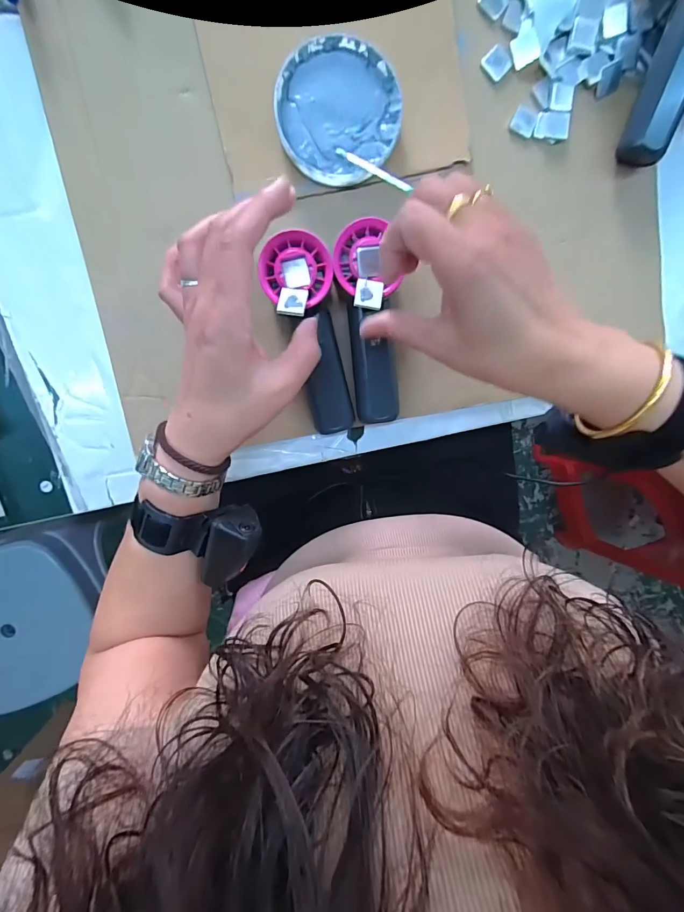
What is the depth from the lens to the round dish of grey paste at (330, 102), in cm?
32.6
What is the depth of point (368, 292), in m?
0.305
